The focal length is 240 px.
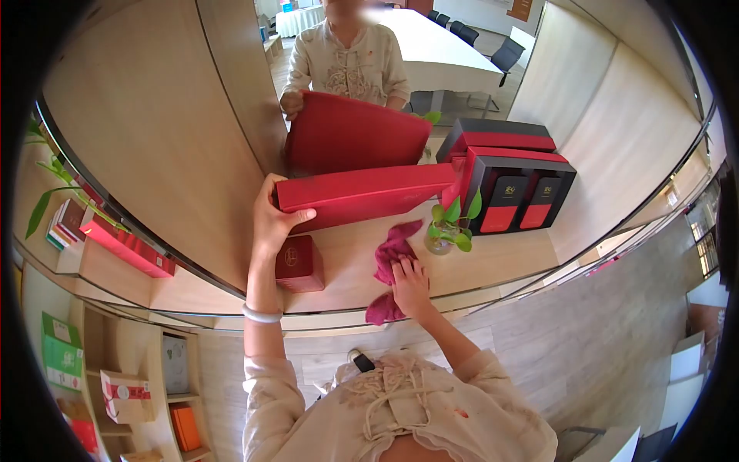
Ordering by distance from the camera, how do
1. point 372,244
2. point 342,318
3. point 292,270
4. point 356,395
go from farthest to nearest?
point 342,318 → point 372,244 → point 292,270 → point 356,395

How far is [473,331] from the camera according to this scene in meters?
1.422

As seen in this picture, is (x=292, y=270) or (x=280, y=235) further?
(x=292, y=270)

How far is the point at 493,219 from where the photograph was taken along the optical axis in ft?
1.847

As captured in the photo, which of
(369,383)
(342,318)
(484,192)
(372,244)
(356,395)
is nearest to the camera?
(356,395)

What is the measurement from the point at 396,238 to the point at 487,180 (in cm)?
26.3

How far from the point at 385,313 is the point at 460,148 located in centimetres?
42.4

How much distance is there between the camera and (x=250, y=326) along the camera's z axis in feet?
1.046

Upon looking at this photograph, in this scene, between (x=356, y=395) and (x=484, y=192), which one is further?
(x=484, y=192)

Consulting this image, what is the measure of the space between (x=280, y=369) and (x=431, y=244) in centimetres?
45.1

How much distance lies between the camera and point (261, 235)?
318 mm

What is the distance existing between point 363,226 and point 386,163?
0.176 m

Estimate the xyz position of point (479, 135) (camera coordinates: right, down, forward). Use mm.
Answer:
(253, -230, 499)

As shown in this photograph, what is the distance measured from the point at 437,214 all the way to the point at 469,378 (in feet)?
1.119

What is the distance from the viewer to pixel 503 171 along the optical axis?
0.478m

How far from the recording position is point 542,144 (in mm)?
520

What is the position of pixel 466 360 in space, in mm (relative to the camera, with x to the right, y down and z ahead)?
(181, 257, 391)

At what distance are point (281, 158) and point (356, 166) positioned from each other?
21.6 centimetres

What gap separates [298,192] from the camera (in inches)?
13.04

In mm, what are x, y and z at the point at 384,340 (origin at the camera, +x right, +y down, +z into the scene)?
(57, 653, 1296)

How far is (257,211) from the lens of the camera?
0.316 metres

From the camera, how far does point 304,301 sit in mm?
527

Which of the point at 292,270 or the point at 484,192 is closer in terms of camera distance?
the point at 292,270
